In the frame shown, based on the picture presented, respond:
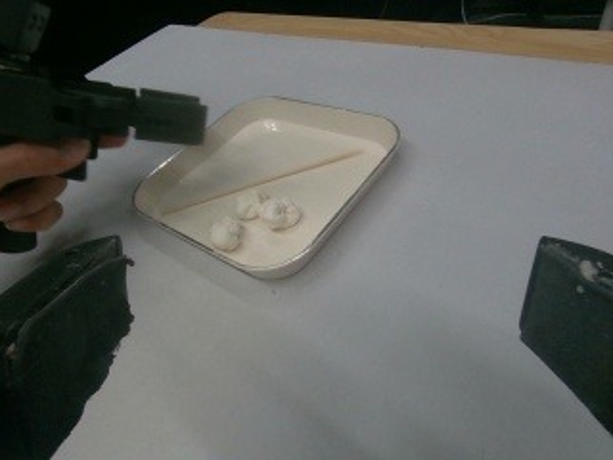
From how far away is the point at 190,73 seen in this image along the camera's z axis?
0.464 m

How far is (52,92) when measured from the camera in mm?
208

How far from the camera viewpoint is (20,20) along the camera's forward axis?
21.2 cm

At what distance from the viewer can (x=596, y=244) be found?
0.213m

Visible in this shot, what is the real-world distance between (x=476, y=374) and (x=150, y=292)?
0.588 feet

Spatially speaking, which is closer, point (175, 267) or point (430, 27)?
point (175, 267)

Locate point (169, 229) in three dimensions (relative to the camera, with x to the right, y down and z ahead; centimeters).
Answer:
(-8.6, -0.1, 25.7)

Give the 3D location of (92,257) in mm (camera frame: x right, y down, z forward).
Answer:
(-39, 5, 74)

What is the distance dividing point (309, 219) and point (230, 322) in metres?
0.081

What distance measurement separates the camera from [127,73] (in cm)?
50.4

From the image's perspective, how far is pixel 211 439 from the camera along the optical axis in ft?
0.588

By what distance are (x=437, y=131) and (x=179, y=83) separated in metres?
0.291

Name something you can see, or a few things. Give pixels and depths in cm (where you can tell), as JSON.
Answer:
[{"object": "stick", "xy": [261, 181], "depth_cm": 29.8}, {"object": "clumps", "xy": [259, 209], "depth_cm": 26.5}, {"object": "tray", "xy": [305, 234]}]

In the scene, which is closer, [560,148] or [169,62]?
[560,148]

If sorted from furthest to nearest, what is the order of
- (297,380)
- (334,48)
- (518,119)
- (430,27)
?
(430,27)
(334,48)
(518,119)
(297,380)

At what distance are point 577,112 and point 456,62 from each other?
0.113m

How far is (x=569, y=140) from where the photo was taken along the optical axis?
0.879ft

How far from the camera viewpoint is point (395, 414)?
0.571 feet
